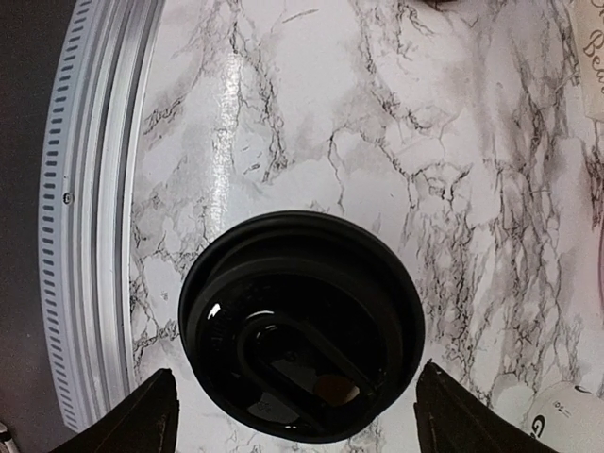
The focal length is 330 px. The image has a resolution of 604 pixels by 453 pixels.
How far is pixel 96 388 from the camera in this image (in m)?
0.26

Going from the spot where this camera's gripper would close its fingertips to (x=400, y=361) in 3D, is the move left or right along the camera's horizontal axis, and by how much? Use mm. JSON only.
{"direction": "right", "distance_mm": 30}

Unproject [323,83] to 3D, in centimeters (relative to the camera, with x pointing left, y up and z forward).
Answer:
(-2.0, 9.8, 21.3)

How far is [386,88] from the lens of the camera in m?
0.21

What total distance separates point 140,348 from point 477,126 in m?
0.32

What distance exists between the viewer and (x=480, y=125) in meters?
0.20

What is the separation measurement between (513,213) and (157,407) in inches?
9.53

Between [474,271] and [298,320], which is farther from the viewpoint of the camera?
[474,271]

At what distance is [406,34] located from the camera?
202 mm

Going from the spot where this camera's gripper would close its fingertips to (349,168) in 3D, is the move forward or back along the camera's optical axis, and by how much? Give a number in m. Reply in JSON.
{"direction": "forward", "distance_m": 0.121}

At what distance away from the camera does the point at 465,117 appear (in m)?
0.20

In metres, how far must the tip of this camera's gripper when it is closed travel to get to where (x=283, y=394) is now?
0.005

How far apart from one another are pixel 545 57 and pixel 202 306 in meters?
0.30

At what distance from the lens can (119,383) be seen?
25.7cm

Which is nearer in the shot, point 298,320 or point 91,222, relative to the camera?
point 298,320

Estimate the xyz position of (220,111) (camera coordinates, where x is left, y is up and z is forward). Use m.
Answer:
(0.054, 0.082, 0.224)

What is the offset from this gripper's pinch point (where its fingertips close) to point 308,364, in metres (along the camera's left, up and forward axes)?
(-0.003, 0.008, 0.002)

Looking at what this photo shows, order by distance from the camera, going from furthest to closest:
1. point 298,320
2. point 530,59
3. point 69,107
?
1. point 69,107
2. point 530,59
3. point 298,320

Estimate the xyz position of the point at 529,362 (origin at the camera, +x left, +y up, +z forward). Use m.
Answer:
(-0.196, -0.115, 0.204)

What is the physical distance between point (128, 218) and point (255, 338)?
0.20 metres

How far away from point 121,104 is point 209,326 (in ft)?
0.75

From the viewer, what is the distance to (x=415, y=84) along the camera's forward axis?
0.20 m

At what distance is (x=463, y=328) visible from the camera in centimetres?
21.1

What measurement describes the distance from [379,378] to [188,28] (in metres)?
0.27

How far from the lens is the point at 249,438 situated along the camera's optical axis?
0.784 feet

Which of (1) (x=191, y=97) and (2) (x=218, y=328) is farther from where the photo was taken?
(1) (x=191, y=97)

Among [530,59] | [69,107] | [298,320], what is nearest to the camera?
[298,320]
